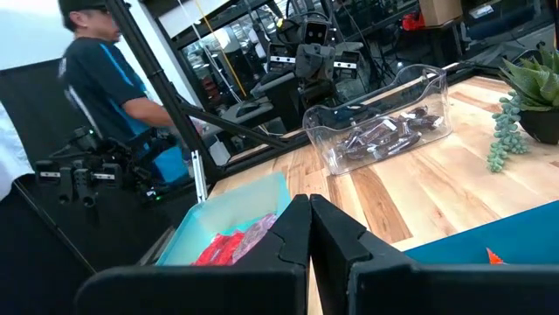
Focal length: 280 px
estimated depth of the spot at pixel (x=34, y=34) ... 2.11 meters
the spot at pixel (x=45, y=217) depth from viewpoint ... 1.92 meters
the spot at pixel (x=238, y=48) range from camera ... 3.93 meters
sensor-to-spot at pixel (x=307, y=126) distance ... 0.52 meters
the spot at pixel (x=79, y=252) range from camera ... 2.04 meters
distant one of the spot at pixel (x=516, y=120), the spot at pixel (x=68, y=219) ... the spot at pixel (x=68, y=219)
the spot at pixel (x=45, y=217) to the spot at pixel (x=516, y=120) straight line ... 2.54 meters
